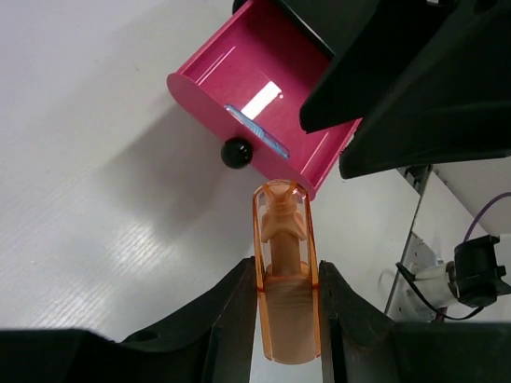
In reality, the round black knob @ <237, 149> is 2.9 centimetres wide.
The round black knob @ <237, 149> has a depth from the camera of 34.1 centimetres.
